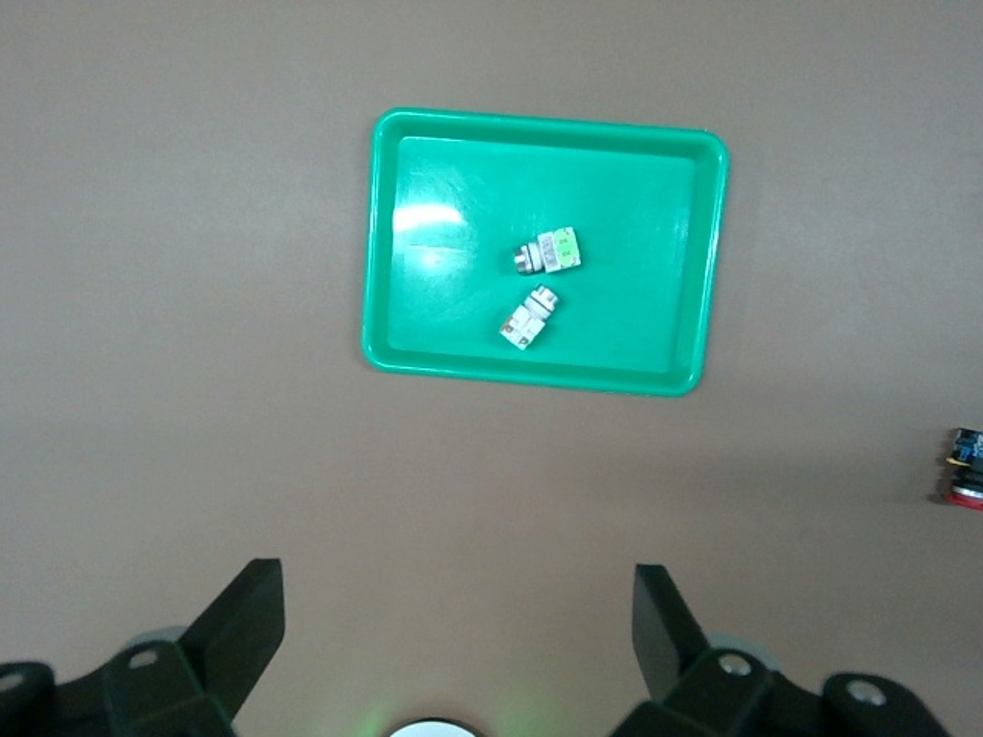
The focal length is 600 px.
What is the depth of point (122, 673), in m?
0.100
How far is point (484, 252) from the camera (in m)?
0.598
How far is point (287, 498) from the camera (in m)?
0.644
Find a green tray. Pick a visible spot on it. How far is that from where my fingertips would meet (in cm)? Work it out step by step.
Where the fingertips would meet: at (459, 600), depth ~ 16.4 cm
Green tray: at (469, 185), depth ~ 58.9 cm
Ahead = object depth - fingertip depth = 58.9 - 16.4 = 42.5 cm
Right of the fingertips ~ -1.7 cm
Down from the fingertips ~ -25.0 cm
Distance = sqrt(ahead**2 + right**2 + down**2) = sqrt(42.5**2 + (-1.7)**2 + (-25.0)**2) = 49.3 cm
